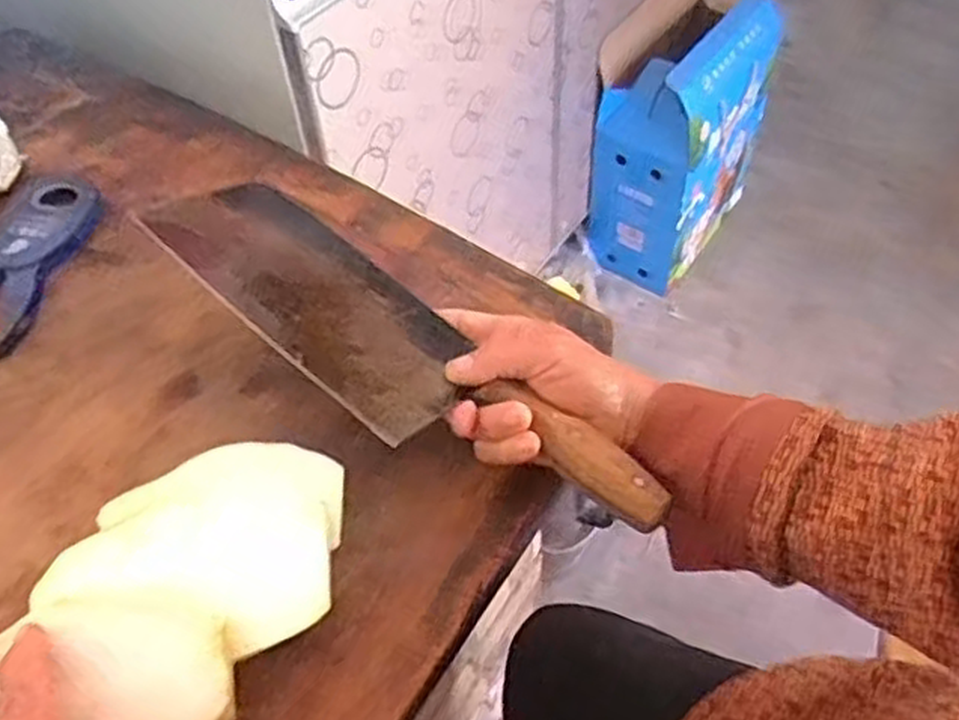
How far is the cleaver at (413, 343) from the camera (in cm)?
45.7
